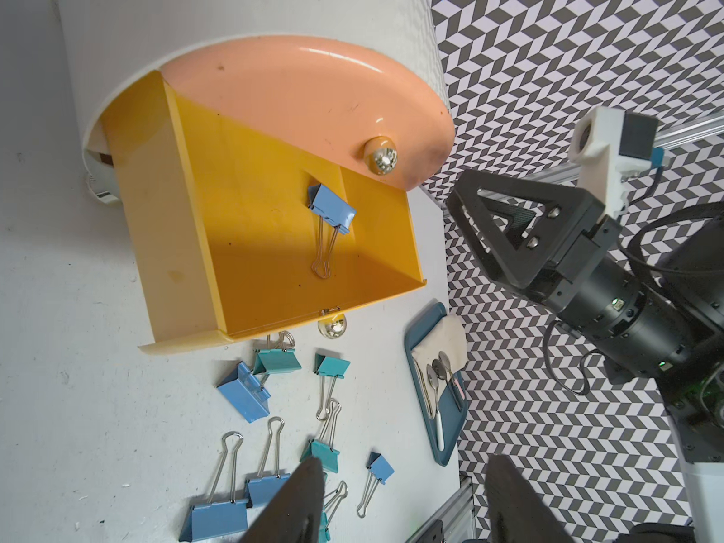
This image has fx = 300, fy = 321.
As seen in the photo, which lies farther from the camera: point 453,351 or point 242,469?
I'd go with point 453,351.
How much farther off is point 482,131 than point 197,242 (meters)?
It's 0.51 m deeper.
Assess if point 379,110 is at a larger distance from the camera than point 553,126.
no
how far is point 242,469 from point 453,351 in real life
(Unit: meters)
About 0.57 m, straight-line.
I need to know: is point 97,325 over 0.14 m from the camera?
yes
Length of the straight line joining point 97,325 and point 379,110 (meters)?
Somewhere around 0.26 m.
